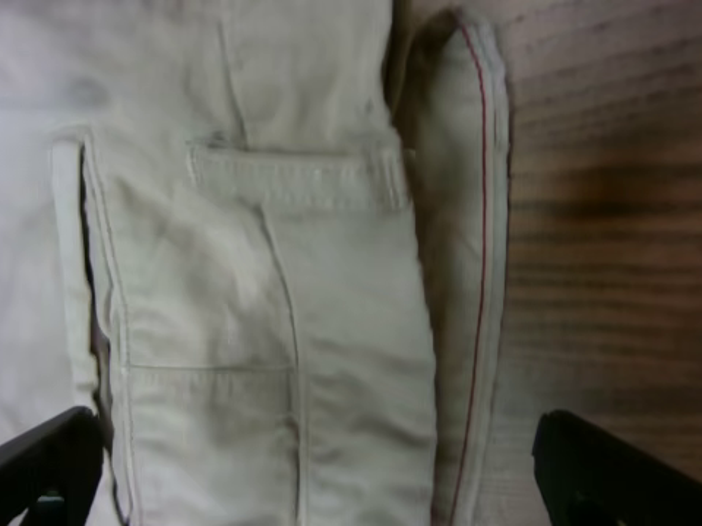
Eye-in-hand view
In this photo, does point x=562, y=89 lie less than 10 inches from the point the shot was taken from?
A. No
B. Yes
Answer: B
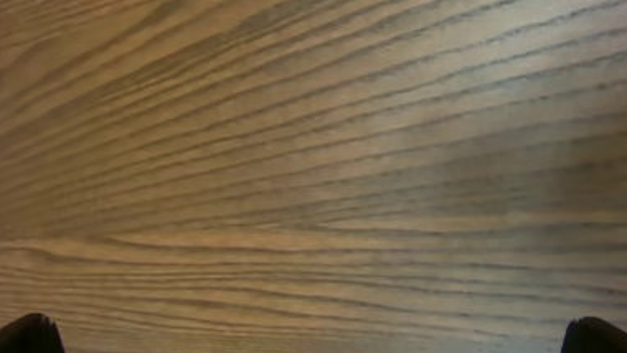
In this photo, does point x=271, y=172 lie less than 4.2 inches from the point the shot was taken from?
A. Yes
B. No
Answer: B
